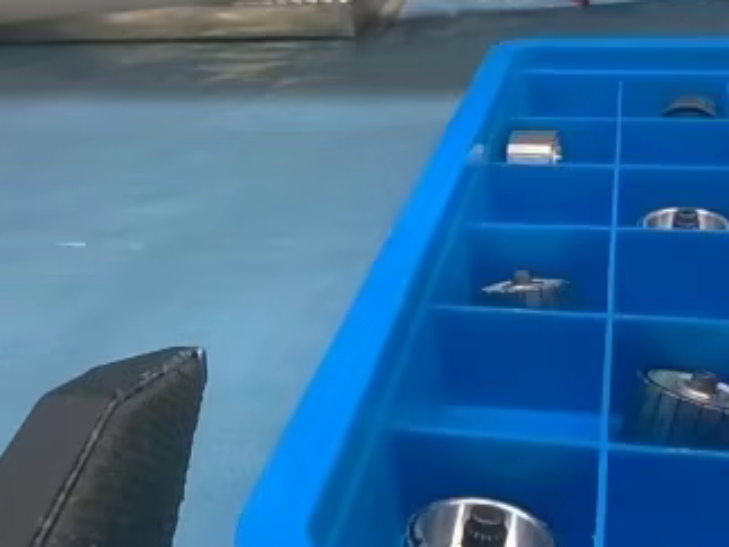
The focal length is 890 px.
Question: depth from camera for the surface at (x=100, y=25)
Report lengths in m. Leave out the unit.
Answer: 0.772

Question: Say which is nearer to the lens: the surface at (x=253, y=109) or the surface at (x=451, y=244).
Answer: surface at (x=451, y=244)

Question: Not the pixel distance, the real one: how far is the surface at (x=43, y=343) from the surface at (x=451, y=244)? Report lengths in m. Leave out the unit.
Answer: 0.163

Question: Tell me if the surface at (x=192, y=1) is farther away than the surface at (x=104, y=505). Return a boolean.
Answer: true

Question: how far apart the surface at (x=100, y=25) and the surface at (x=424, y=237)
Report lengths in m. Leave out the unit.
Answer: 0.606

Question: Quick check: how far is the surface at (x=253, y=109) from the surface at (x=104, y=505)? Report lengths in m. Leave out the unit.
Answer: 0.518

